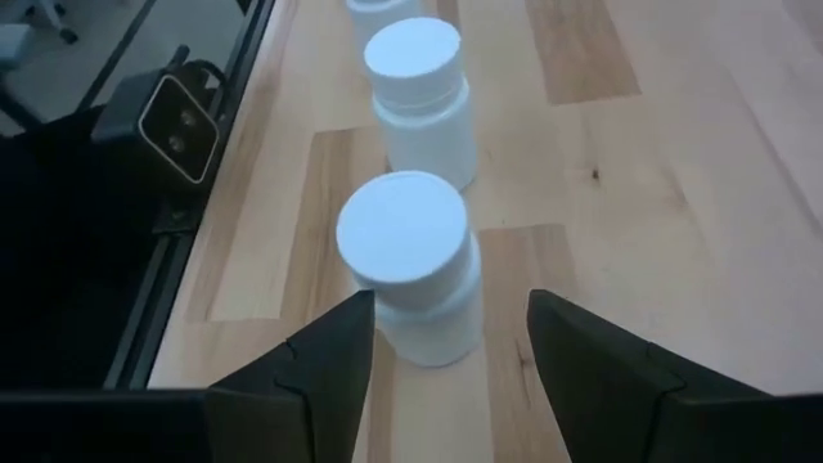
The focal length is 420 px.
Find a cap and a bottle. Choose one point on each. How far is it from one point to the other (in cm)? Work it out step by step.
Cap: pixel (413, 50), depth ≈ 14.8 cm
Bottle: pixel (421, 100), depth ≈ 15.0 cm
Offset across the image ≈ 1.8 cm
Depth offset = 15.0 - 14.8 = 0.2 cm
Total distance = √(offset across the image² + depth offset²) = √(1.8² + 0.2²) = 1.8 cm
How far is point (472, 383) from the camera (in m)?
0.15
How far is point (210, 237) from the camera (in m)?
0.21
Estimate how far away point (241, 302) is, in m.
0.19
